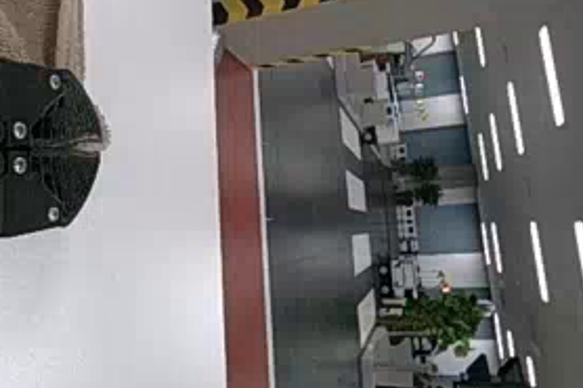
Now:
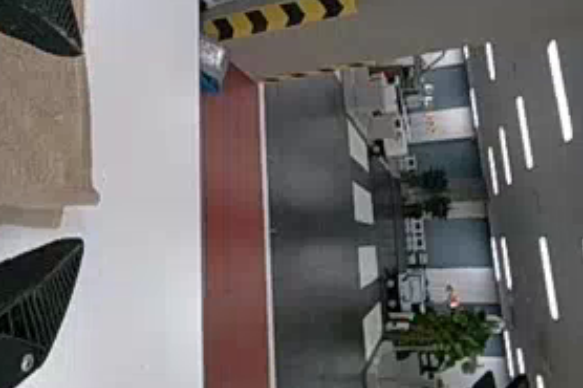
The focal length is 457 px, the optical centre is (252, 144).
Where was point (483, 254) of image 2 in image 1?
[473, 240]
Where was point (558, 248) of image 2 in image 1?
[549, 232]
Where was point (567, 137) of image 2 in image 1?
[558, 121]
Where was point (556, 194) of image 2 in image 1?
[547, 178]
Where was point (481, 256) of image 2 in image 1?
[471, 242]
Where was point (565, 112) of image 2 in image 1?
[556, 96]
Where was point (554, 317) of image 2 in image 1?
[544, 300]
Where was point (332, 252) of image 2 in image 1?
[327, 241]
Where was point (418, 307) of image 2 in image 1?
[411, 292]
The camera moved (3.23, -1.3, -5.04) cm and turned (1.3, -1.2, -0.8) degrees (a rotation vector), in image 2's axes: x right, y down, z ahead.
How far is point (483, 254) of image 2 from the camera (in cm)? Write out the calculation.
In image 1: (473, 240)
Lens distortion: small
Corrected for the turn = (473, 240) rotated by (-1.3, 1.2, 0.8) degrees = (485, 255)
Disparity in x = 485 - 483 = 2 px, too small to triangulate
Estimated depth ~ 1216.1 cm
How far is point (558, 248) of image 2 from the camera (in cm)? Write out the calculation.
In image 1: (549, 232)
Lens distortion: small
Corrected for the turn = (549, 232) rotated by (-1.3, 1.2, 0.8) degrees = (563, 248)
Disparity in x = 563 - 558 = 5 px, too small to triangulate
Estimated depth ~ 643.4 cm
